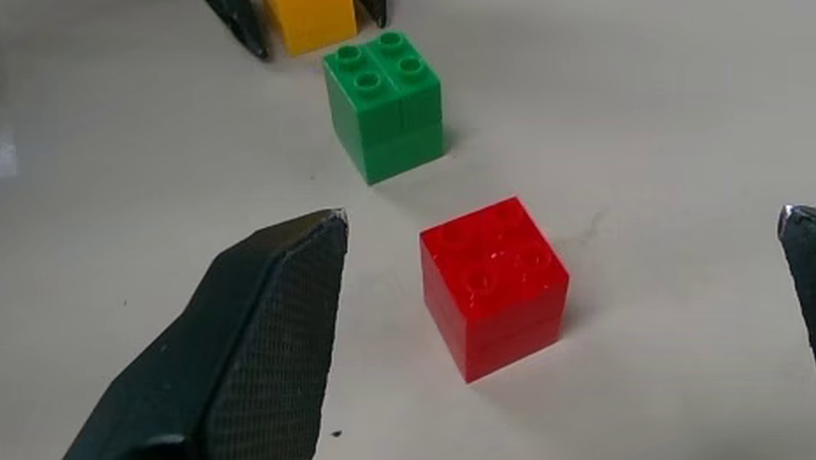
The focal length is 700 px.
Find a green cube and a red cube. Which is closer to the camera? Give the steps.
Green cube: at (385, 90), depth ≈ 21.8 cm
Red cube: at (497, 280), depth ≈ 17.0 cm
Comparison: 17.0 < 21.8
Closer to the camera: red cube
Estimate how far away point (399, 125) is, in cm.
22.4
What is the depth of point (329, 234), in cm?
8.6
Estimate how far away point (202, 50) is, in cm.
28.0
